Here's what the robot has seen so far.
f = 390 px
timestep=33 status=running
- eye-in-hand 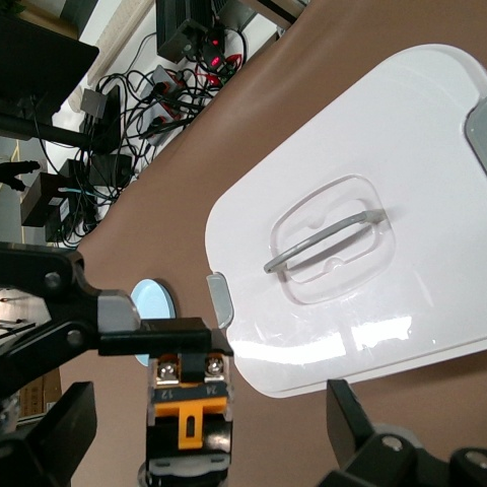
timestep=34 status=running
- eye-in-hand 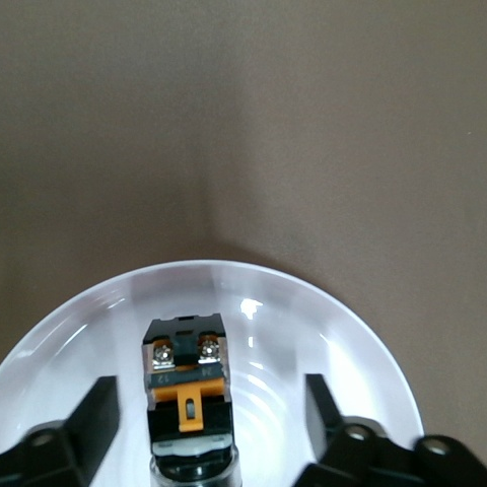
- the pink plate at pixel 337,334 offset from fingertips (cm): right: 5.3, then up: 2.2, then forward: 0.3
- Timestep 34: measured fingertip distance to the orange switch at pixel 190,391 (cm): 3.2
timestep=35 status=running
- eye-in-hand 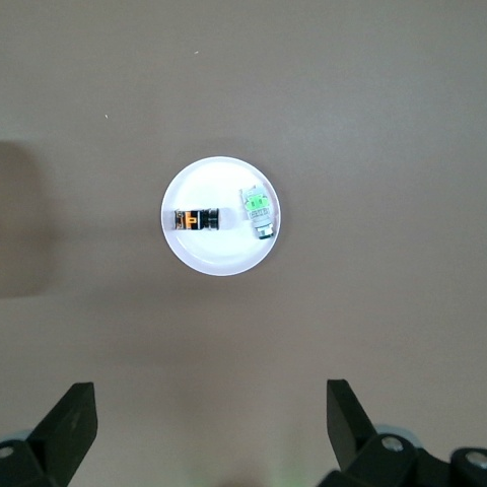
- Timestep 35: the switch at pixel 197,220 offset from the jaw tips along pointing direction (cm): 43.7
